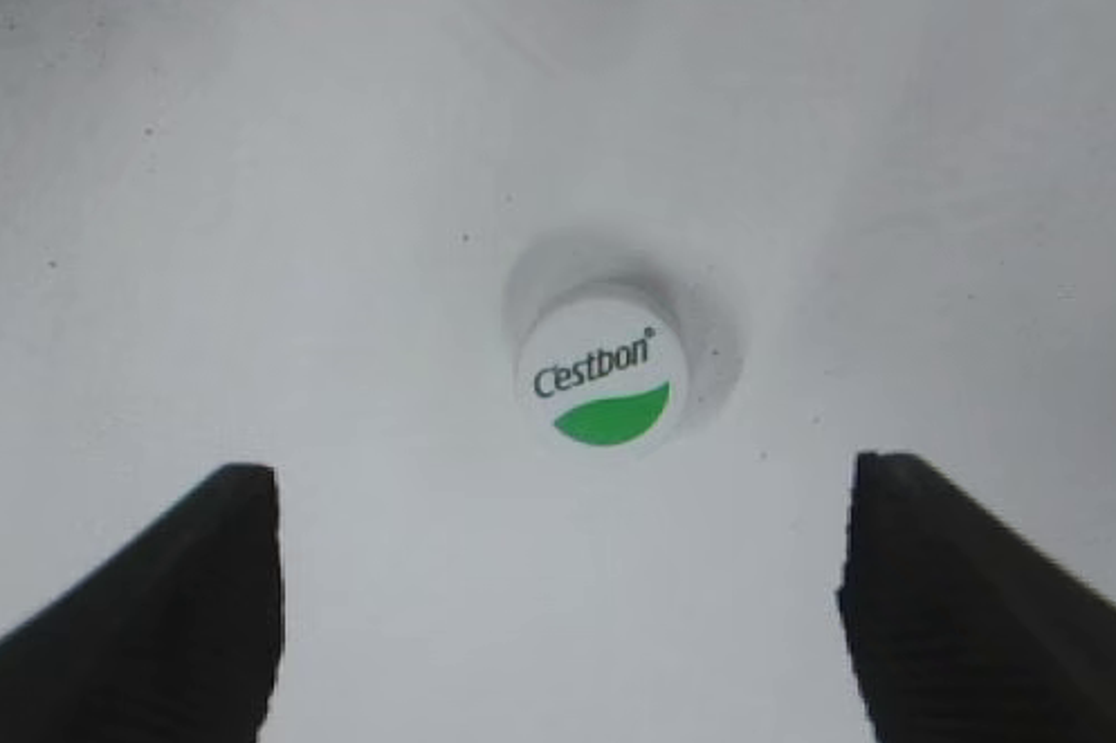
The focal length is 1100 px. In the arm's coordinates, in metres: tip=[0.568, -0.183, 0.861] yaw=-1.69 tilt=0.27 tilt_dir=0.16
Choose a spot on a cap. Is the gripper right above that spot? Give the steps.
Cap: pixel (605, 373)
Going straight down, the gripper lands at: (588, 408)
Gap right in the picture ≈ 0.002 m
Gap up in the picture ≈ 0.006 m
Picture right, in the arm's axes = (cos(yaw), sin(yaw)) = (cos(-1.69), sin(-1.69)) = (-0.119, -0.993)
Picture up, in the arm's axes = (-sin(yaw), cos(yaw)) = (0.993, -0.119)
Move = gap right × picture right + gap up × picture up = 0.002 × (-0.119, -0.993) + 0.006 × (0.993, -0.119) = (0.006, -0.003) m
New position = tip + move = (0.568, -0.183) + (0.006, -0.003) = (0.574, -0.186) m
Length of the move = √(0.006² + (-0.003)²) = 0.007 m
Lined up (within 0.02 m)? 0.007 < 0.02, so yes
